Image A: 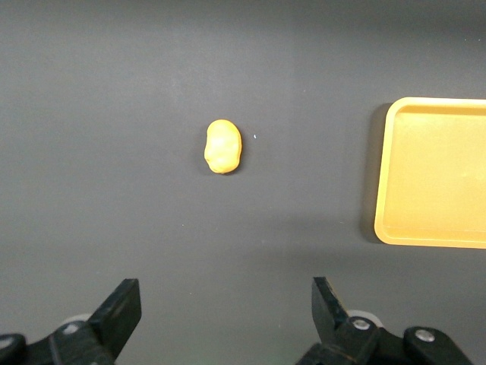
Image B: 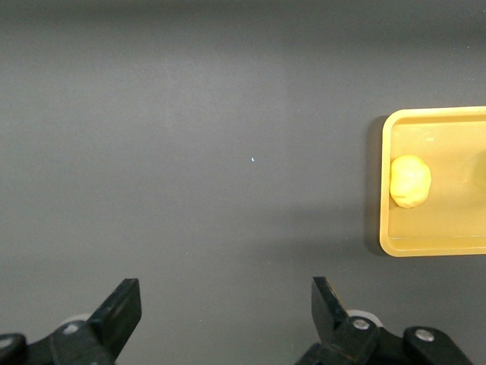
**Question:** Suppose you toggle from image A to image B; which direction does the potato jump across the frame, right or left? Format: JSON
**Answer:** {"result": "right"}

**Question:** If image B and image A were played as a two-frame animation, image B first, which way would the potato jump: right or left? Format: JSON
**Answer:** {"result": "left"}

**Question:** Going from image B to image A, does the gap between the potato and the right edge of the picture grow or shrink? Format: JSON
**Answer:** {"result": "grow"}

